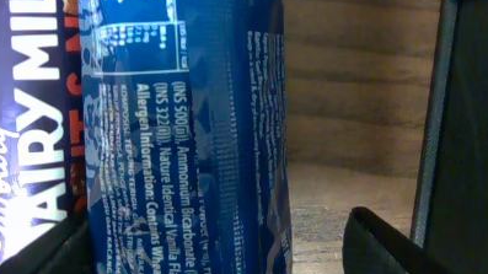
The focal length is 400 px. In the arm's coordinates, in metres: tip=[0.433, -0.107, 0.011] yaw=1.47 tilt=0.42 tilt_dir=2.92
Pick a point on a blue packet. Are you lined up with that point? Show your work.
Blue packet: pixel (196, 86)
Going straight down, the gripper lands at: (217, 228)
Gap right in the picture ≈ -0.006 m
Gap up in the picture ≈ 0.035 m
Picture right, in the arm's axes = (cos(yaw), sin(yaw)) = (cos(1.47), sin(1.47)) = (0.101, 0.995)
Picture up, in the arm's axes = (-sin(yaw), cos(yaw)) = (-0.995, 0.101)
Move = gap right × picture right + gap up × picture up = -0.006 × (0.101, 0.995) + 0.035 × (-0.995, 0.101) = (-0.035, -0.002) m
Target = tip + move = (0.433, -0.107) + (-0.035, -0.002) = (0.398, -0.109) m
Length of the move = √((-0.035)² + (-0.002)²) = 0.035 m
Lined up (within 0.02 m)? 0.035 ≥ 0.02, so no
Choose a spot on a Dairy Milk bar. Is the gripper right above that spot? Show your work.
Dairy Milk bar: pixel (23, 112)
Going straight down, the gripper lands at: (217, 228)
Gap right in the picture ≈ -0.045 m
Gap up in the picture ≈ 0.028 m
Picture right, in the arm's axes = (cos(yaw), sin(yaw)) = (cos(1.47), sin(1.47)) = (0.101, 0.995)
Picture up, in the arm's axes = (-sin(yaw), cos(yaw)) = (-0.995, 0.101)
Move = gap right × picture right + gap up × picture up = -0.045 × (0.101, 0.995) + 0.028 × (-0.995, 0.101) = (-0.032, -0.042) m
Target = tip + move = (0.433, -0.107) + (-0.032, -0.042) = (0.401, -0.149) m
Length of the move = √((-0.032)² + (-0.042)²) = 0.053 m
Lined up (within 0.02 m)? 0.053 ≥ 0.02, so no
